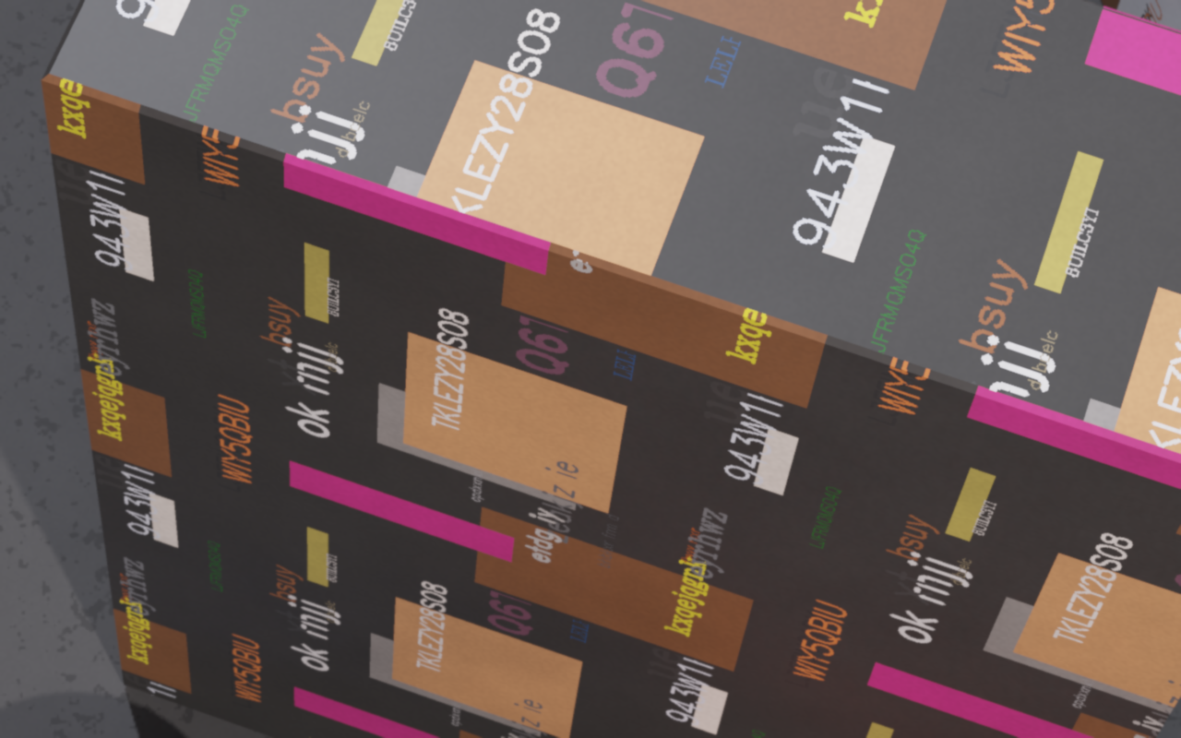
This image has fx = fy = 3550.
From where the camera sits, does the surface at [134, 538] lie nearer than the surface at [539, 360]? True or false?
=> False
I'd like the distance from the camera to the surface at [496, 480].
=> That's 491 millimetres.
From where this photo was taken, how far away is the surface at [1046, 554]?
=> Close to 454 millimetres.
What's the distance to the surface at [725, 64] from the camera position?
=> 441 millimetres, roughly.
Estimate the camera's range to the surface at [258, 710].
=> The camera is 603 millimetres from the surface at [258, 710].
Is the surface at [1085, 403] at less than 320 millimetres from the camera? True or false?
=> False
